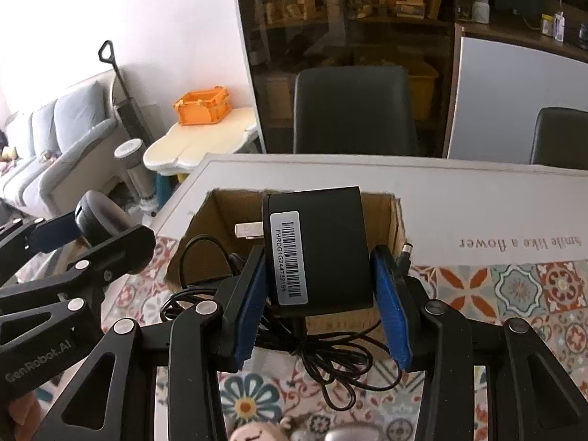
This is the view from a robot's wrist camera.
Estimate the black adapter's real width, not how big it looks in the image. That'd be about 39 mm.
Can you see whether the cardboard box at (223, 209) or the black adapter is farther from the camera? The cardboard box lies farther out.
